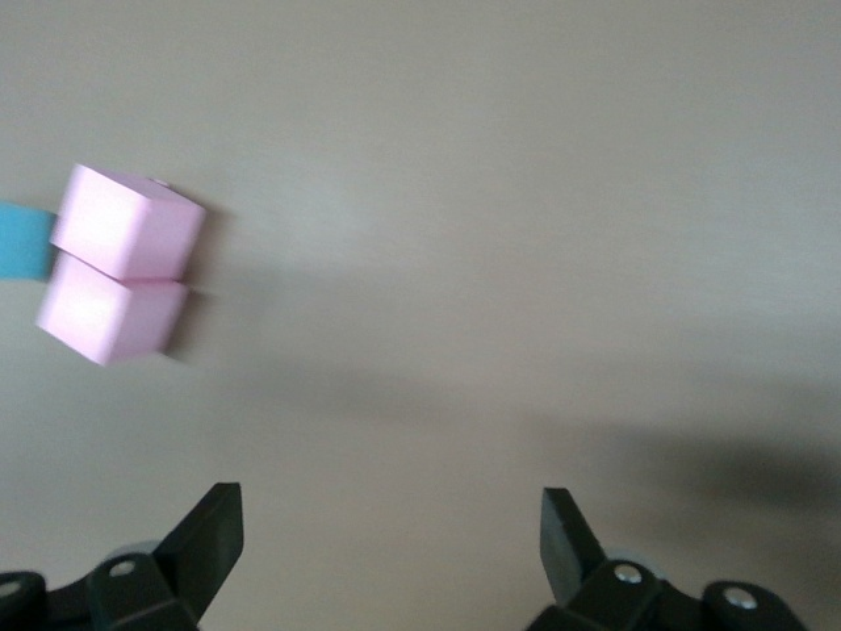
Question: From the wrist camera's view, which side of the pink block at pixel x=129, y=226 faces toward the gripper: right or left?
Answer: Right.

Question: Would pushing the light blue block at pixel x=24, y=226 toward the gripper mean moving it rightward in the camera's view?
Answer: Yes.

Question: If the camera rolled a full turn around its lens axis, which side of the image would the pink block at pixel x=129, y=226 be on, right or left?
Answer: Left.

